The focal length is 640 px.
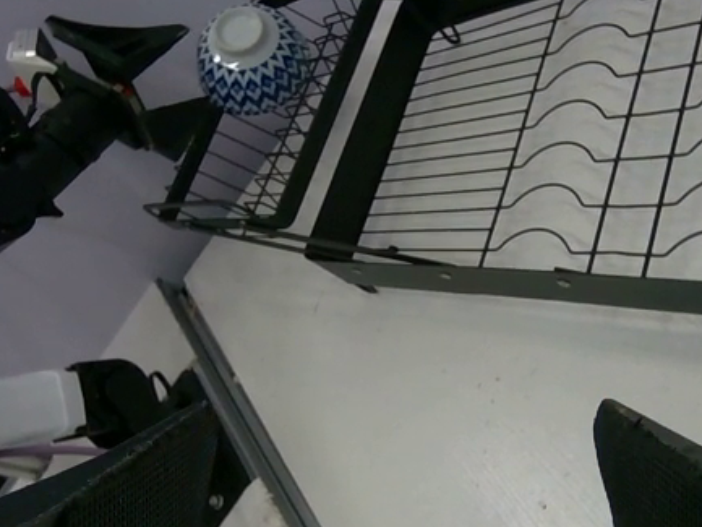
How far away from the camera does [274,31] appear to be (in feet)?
2.069

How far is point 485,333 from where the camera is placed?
0.470 meters

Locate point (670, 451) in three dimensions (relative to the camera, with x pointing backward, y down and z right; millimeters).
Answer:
(-99, 31, 53)

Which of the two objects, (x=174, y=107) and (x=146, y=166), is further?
(x=146, y=166)

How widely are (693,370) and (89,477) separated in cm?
35.1

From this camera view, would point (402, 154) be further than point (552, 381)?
Yes

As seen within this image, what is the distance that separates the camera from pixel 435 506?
0.434 meters

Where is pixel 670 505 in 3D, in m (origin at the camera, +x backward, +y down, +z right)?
(-0.097, 0.039, 0.052)

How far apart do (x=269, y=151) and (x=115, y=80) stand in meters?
0.285

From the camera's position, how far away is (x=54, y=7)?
70.2 cm

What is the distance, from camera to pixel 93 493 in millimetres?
91

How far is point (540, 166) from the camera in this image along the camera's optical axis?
0.474m

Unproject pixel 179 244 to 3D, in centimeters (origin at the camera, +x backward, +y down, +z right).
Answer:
(-87.8, -2.4, -22.7)

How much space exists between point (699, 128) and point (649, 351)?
0.146 meters

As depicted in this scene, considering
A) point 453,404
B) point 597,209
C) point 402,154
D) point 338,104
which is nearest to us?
point 597,209

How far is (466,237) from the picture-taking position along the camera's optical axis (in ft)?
1.632

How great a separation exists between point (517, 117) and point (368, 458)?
0.977ft

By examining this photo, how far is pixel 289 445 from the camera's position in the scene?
0.568 meters

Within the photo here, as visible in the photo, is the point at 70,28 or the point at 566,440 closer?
the point at 566,440

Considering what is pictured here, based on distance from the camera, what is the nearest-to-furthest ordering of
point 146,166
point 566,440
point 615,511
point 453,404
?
point 615,511 → point 566,440 → point 453,404 → point 146,166

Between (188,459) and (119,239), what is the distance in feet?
2.488

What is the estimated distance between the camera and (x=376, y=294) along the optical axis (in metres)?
0.573

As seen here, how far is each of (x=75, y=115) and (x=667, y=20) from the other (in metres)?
0.485
